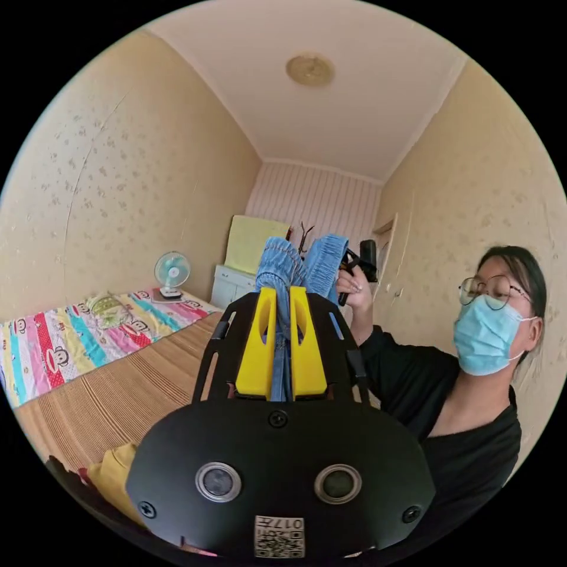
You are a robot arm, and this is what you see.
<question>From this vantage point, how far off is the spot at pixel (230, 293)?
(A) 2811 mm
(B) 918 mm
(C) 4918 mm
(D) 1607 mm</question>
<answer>A</answer>
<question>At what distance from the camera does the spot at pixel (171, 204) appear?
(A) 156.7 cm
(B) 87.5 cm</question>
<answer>A</answer>
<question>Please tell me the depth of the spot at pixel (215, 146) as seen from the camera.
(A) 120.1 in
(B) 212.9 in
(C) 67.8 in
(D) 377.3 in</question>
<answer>C</answer>
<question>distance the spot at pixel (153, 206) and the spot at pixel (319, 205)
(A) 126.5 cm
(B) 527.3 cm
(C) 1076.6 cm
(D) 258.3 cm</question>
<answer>D</answer>
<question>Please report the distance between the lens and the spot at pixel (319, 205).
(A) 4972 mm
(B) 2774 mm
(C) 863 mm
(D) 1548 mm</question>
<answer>B</answer>
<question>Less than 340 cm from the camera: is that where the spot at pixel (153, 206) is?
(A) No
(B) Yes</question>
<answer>B</answer>
